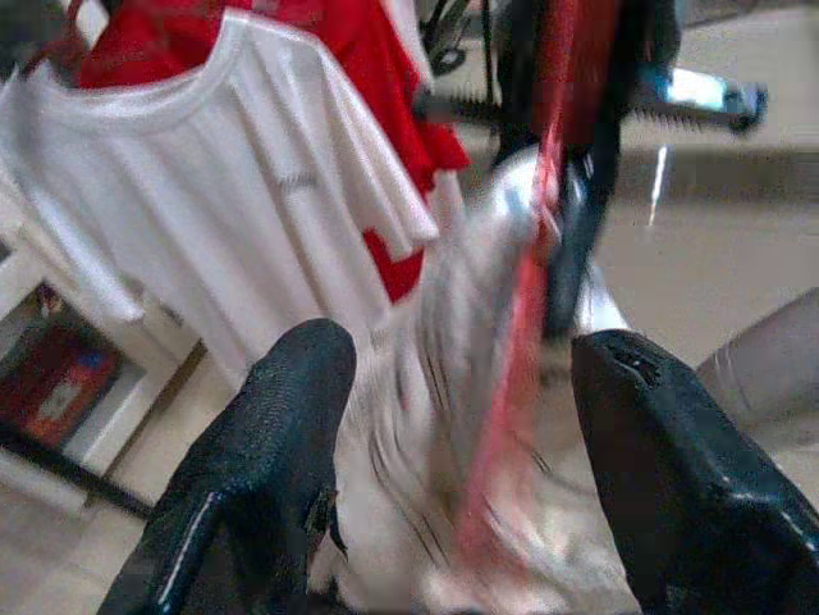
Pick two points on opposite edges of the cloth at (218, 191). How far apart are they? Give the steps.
True size: about 37.2 cm
Endpoints: (83, 274), (363, 104)
Size in pixels = sqrt((363 - 83)^2 + (274 - 104)^2) = 328 px
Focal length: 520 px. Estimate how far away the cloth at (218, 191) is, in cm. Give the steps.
Distance = focal length * true size / size in pixels = 520 * 37.2 / 328 = 59.0 cm
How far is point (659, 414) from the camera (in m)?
0.071
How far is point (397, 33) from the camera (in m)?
0.643
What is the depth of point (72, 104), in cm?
50.4
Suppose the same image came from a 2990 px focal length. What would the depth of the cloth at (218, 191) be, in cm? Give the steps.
Distance = focal length * true size / size in pixels = 2990 * 37.2 / 328 = 339.1 cm
